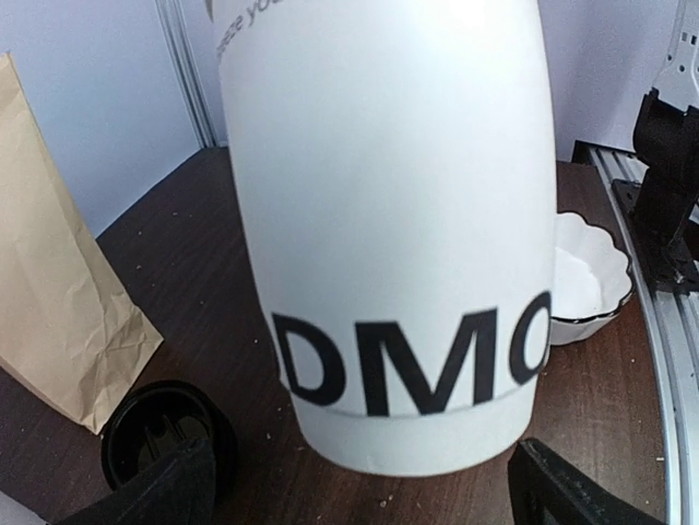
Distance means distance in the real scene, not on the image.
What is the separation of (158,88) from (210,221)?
0.357m

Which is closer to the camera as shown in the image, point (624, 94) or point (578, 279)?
point (578, 279)

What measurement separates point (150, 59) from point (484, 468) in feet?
2.521

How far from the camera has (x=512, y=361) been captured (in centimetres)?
5.9

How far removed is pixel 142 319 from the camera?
10.98 inches

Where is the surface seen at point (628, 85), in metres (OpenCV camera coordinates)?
(0.406, -0.282, 0.403)

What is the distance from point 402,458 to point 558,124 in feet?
1.925

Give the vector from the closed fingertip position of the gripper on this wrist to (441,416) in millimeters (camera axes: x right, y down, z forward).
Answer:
(13, -29, -35)

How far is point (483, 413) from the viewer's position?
5.9cm

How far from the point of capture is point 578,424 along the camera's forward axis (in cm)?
20.3

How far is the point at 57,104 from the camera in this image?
385 mm

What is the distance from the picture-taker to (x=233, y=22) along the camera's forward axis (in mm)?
54

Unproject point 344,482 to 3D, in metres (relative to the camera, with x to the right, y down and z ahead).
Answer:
(-0.009, 0.129, 0.202)

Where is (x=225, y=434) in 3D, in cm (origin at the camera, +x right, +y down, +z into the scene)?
(-8.1, 9.7, 19.7)

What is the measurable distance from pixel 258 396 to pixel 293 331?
217 mm

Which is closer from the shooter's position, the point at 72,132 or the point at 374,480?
the point at 374,480

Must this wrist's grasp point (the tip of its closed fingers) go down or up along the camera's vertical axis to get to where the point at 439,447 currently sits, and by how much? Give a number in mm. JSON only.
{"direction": "up", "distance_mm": 22}

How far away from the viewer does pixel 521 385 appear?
62 millimetres

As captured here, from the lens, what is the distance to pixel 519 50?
49 millimetres

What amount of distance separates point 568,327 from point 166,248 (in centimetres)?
43.6

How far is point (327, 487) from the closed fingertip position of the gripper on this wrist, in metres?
0.135

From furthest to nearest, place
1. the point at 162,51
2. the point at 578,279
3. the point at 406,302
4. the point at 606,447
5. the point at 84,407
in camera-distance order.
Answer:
the point at 162,51, the point at 578,279, the point at 84,407, the point at 606,447, the point at 406,302

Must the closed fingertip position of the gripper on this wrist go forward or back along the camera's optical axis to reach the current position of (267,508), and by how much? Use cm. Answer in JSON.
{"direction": "forward", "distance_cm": 10.0}

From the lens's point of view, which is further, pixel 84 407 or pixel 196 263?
pixel 196 263

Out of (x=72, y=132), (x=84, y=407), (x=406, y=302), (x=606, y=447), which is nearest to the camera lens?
(x=406, y=302)

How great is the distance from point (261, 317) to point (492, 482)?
0.739 feet

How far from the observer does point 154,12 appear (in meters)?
0.500
